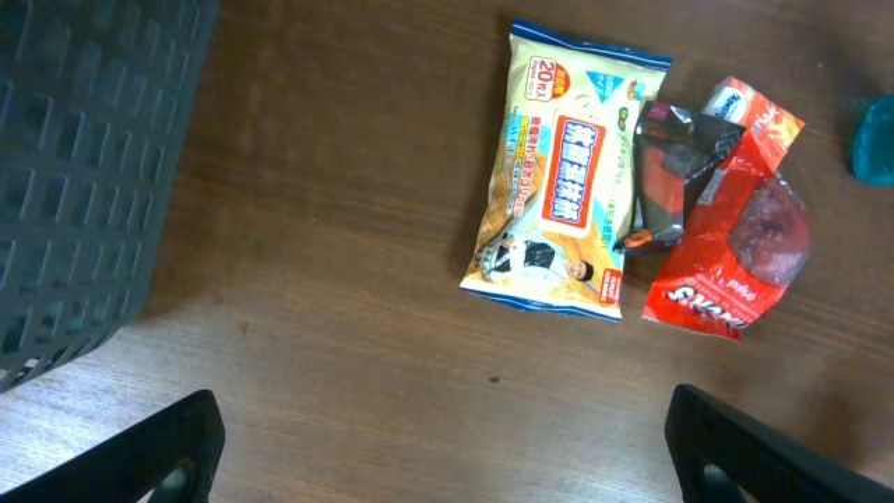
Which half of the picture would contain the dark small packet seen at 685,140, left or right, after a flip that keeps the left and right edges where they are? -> right
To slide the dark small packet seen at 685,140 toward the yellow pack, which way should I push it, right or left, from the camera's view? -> left
